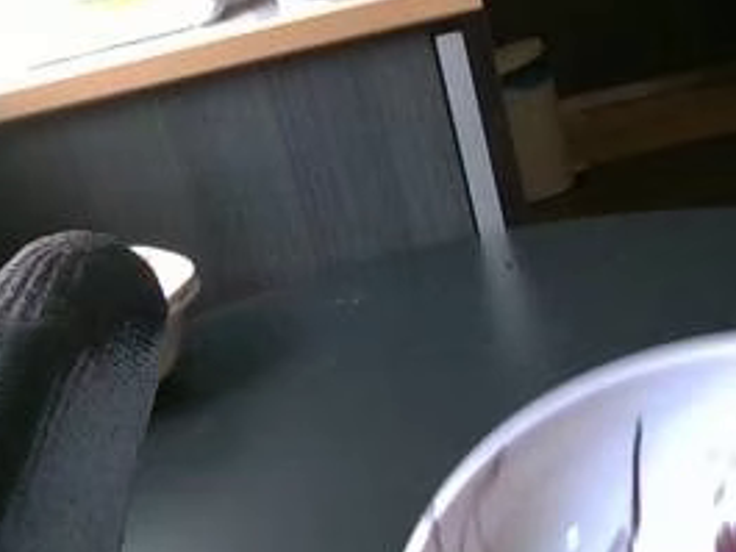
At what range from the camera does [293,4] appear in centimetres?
81.0

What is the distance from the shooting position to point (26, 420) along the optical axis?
74 mm

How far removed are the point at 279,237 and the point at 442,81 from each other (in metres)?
0.16

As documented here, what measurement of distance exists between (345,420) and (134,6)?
43.2 centimetres

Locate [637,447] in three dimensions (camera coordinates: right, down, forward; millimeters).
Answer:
(62, 39, 265)

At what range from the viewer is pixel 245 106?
78.9cm

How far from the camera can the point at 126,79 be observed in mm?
780

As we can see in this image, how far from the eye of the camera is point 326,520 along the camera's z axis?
1.524 feet

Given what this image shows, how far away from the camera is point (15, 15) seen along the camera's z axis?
0.86 meters

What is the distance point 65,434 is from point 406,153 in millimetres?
718

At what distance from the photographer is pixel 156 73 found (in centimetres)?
77.7

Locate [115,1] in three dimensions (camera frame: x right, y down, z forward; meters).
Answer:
(-0.192, -0.208, 0.845)

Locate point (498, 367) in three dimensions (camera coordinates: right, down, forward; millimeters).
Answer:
(64, 45, 568)

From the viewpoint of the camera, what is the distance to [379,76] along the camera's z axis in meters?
0.77

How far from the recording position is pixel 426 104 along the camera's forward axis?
0.78 meters
